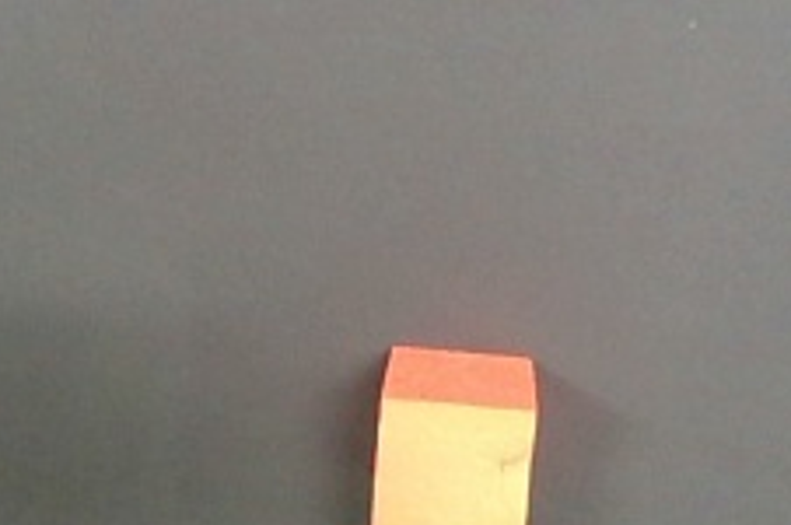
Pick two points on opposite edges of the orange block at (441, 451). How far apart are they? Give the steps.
Real size: about 5.9 cm
Edge pixels: (380, 446), (530, 460)
Apparent size = sqrt((530 - 380)^2 + (460 - 446)^2) = 151 px
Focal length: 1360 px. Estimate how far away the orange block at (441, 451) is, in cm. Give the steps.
Distance from the camera = focal length * real size / apparent size = 1360 * 5.9 / 151 = 53.1 cm
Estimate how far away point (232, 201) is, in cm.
57.6
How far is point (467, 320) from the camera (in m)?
0.579
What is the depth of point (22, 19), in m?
0.569
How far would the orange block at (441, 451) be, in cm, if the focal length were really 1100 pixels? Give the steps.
Distance from the camera = focal length * real size / apparent size = 1100 * 5.9 / 151 = 43.0 cm
